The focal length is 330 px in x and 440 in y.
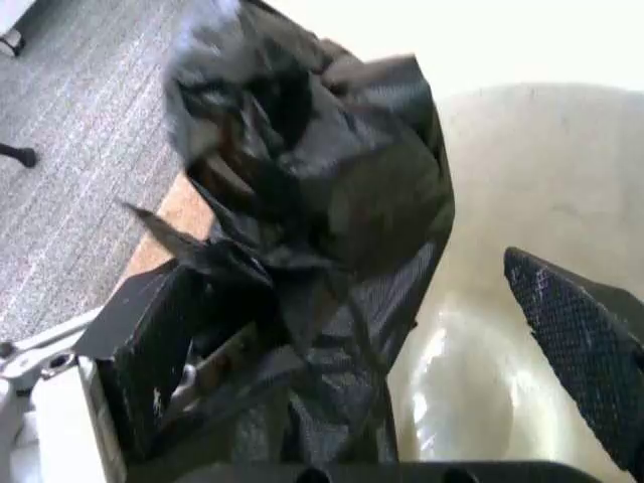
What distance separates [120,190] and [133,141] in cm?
9.6

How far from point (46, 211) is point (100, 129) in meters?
0.17

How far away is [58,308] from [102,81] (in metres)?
0.44

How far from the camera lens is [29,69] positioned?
2.655 ft

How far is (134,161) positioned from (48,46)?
46.0 cm

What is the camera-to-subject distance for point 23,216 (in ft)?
2.06

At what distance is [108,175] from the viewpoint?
0.65 m

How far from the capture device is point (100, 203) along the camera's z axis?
618mm

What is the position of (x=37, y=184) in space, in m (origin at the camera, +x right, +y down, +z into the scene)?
(-0.570, -0.090, 0.658)

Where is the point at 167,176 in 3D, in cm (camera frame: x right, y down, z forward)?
(-28.9, -9.7, 62.5)

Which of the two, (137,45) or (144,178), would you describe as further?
(137,45)

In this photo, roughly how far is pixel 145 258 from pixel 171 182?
125 mm

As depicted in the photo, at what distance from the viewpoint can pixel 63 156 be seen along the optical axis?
68.0 cm

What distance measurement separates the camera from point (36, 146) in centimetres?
70.2

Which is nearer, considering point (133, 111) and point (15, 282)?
point (15, 282)

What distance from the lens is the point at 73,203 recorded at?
0.63 metres

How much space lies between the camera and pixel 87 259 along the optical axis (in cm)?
57.3

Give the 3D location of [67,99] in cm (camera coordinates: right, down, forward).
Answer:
(-58.1, -25.2, 75.1)

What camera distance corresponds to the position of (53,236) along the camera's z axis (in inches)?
23.66

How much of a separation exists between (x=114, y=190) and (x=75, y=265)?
0.12 meters
